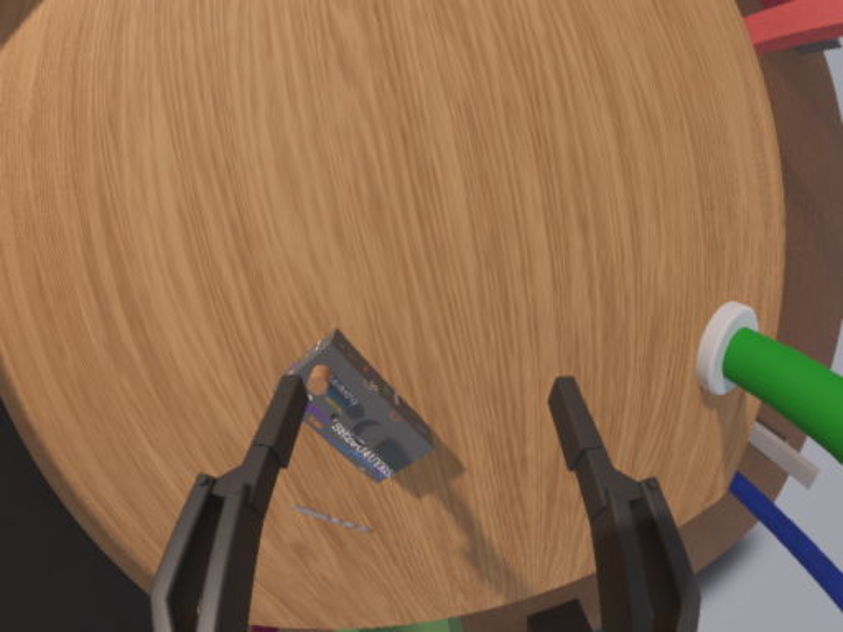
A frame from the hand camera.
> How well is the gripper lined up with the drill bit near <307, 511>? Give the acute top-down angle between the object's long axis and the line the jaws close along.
28°
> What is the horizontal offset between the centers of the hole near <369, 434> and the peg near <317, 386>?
0.05 m
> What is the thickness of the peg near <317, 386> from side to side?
0.01 m
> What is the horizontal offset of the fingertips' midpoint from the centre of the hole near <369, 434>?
0.06 m
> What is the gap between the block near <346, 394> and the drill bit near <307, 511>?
0.08 m
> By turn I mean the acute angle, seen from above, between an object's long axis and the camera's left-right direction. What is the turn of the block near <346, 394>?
52°
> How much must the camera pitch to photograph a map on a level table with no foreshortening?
17°
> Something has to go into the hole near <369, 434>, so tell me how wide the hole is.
0.02 m
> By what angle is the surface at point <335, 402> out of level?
0°
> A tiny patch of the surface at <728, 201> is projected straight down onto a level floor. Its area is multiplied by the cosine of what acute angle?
0°
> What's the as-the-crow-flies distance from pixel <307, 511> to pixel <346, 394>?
0.13 m
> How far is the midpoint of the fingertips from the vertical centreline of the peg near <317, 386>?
0.05 m
